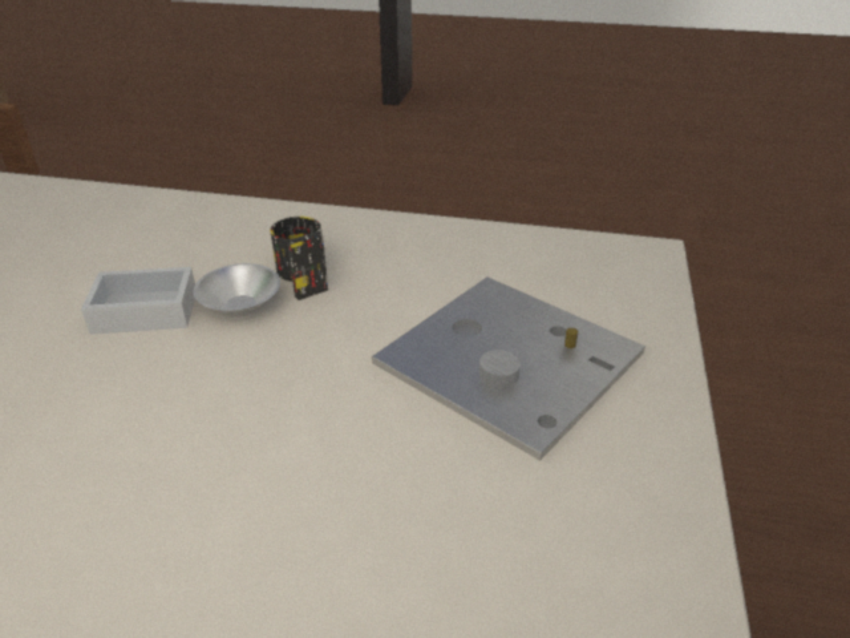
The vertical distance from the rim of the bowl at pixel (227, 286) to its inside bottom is 25 millimetres.
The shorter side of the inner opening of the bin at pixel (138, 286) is 62 millimetres.
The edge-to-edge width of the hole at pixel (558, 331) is 20 millimetres.
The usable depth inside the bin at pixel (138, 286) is 29 millimetres.
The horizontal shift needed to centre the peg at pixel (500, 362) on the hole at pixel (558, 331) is 104 millimetres.
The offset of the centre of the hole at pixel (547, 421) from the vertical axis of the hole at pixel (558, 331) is 146 millimetres.
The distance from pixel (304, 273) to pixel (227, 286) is 101 millimetres.
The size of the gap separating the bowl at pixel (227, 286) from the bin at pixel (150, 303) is 7 millimetres.
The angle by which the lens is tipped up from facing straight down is 54°.
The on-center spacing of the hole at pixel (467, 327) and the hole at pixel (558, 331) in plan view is 102 millimetres.
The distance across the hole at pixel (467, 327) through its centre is 34 millimetres.
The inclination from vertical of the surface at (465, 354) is 90°.
